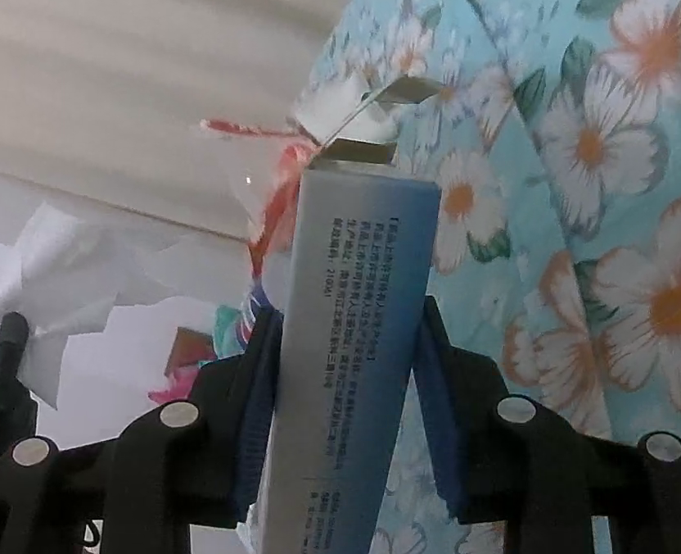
- viewer distance to the surface at <421, 328>: 0.11 m
- nearer the camera, the surface at <345, 290> or the surface at <194, 311>: The surface at <345, 290>
- measured distance the surface at <194, 311> to the surface at <130, 189>: 0.44 m
- the surface at <277, 543> range from camera: 0.12 m
- distance from camera to the surface at <130, 189>: 1.50 m
